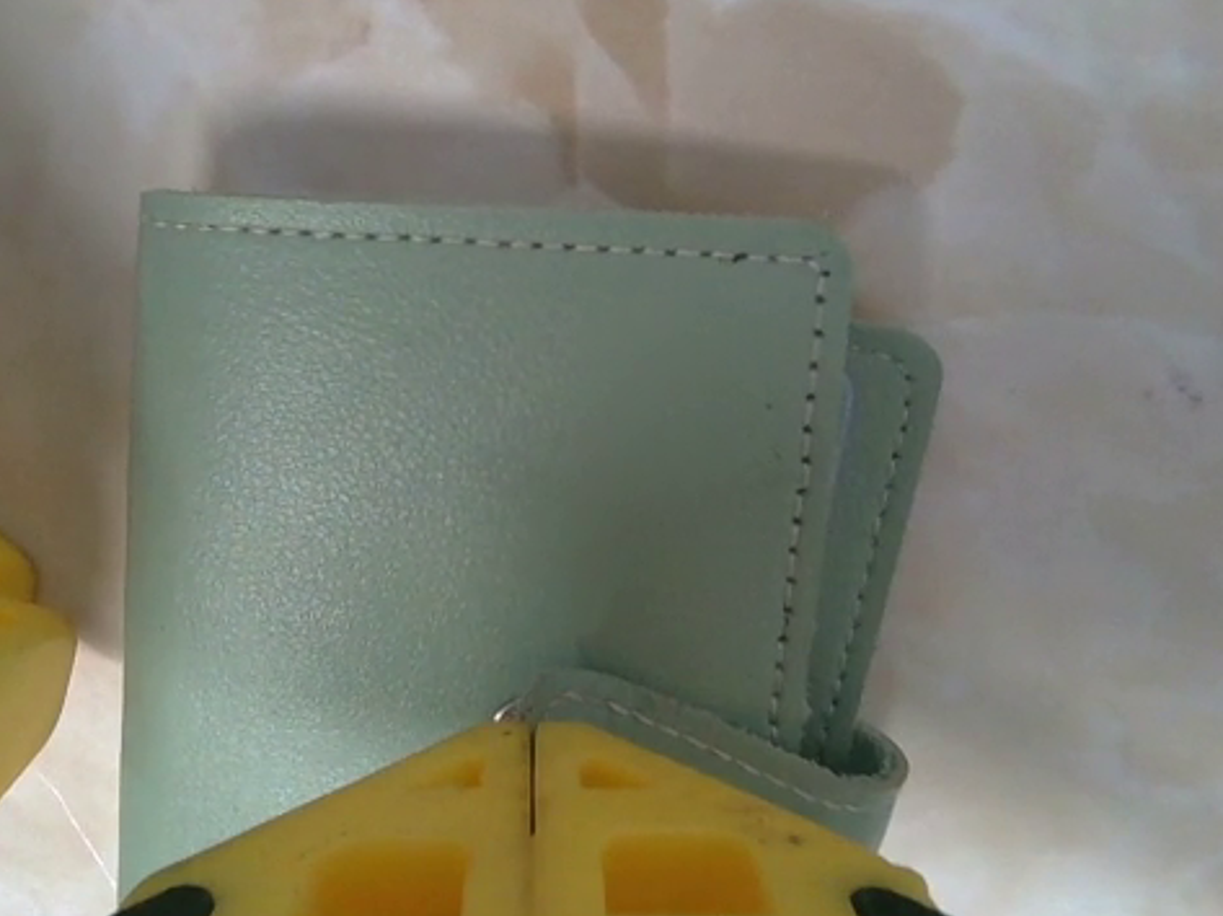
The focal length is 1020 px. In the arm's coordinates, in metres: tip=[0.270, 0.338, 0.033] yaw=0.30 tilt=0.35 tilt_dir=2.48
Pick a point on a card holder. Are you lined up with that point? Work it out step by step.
Card holder: pixel (479, 500)
Spot straight below the gripper: (578, 665)
Error right in the picture: about -0.007 m
Error up in the picture: about 0.024 m
Picture right, in the arm's axes = (cos(yaw), sin(yaw)) = (cos(0.30), sin(0.30)) = (0.955, 0.296)
Picture up, in the arm's axes = (-sin(yaw), cos(yaw)) = (-0.296, 0.955)
Move = error right * picture right + error up * picture up = -0.007 * (0.955, 0.296) + 0.024 * (-0.296, 0.955) = (-0.014, 0.021) m
Target = tip + move = (0.270, 0.338) + (-0.014, 0.021) = (0.256, 0.359) m
Distance to move = sqrt((-0.014)^2 + 0.021^2) = 0.025 m
Lined up (within 0.02 m)? 0.025 >= 0.02, so no
